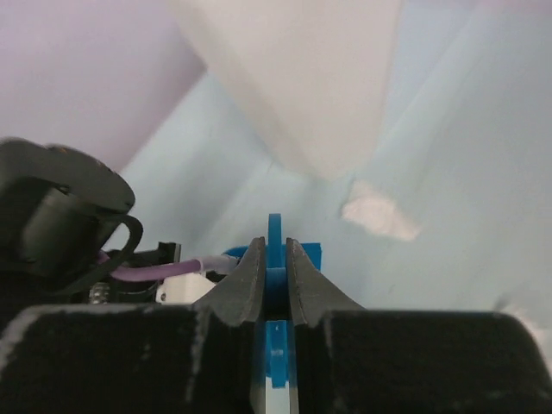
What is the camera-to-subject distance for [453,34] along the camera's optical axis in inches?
20.52

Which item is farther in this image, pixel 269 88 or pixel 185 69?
pixel 185 69

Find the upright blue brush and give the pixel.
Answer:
(274, 228)

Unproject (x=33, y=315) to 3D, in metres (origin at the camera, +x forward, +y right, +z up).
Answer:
(0.035, -0.026, -0.011)

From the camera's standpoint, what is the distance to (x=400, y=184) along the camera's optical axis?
0.434 metres

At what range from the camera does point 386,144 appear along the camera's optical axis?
0.466 m

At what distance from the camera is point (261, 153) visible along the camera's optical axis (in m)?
0.521

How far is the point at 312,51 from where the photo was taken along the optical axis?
260 millimetres

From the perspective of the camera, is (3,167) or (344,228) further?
(344,228)

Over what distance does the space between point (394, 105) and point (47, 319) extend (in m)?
0.523

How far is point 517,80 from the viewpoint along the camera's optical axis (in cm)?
45.4

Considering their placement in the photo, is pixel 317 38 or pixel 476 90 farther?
pixel 476 90

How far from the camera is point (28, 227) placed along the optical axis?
160mm

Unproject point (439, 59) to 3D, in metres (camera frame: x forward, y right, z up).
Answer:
(0.508, 0.243, 0.229)

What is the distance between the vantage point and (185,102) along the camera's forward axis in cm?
62.9

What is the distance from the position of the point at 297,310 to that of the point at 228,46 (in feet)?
0.768

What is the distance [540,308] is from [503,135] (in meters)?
0.214

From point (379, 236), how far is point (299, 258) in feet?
1.031
